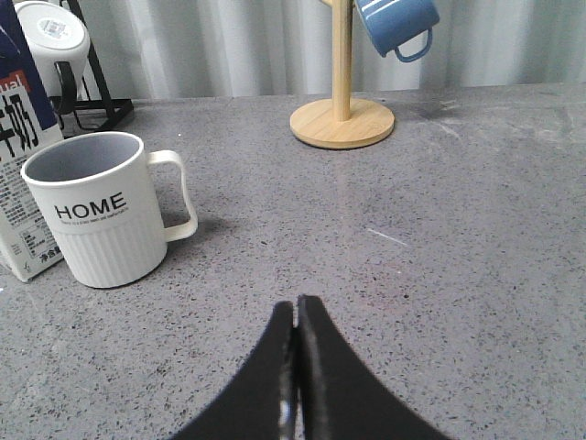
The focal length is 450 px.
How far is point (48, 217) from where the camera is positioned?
313 mm

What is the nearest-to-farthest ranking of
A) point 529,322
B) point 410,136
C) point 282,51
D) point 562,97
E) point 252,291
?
point 529,322, point 252,291, point 410,136, point 562,97, point 282,51

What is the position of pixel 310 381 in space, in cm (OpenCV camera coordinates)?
(0.4, 3.1, 8.2)

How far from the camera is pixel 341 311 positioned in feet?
1.015

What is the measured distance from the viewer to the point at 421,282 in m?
0.327

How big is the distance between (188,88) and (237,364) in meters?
0.562

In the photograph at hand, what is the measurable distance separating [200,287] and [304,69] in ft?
1.509

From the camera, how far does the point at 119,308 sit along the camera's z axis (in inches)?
12.97

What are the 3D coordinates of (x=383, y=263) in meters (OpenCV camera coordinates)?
(0.072, 0.042, 0.347)

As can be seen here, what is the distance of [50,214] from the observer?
310 mm

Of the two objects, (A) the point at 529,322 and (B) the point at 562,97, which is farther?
(B) the point at 562,97

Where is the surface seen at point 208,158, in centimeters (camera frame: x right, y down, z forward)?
(-9.5, -6.0, 52.5)

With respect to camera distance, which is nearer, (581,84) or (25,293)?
(25,293)

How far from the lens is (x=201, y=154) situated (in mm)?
533

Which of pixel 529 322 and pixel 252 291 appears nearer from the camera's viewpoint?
pixel 529 322

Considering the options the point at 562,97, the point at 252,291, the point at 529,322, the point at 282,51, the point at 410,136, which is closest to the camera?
the point at 529,322

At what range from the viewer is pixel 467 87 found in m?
0.643

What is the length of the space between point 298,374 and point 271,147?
0.458m

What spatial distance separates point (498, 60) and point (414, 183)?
353mm

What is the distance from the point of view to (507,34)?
0.646 metres

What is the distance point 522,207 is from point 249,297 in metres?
0.249

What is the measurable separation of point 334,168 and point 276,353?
1.324ft

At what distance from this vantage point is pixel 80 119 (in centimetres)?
64.2
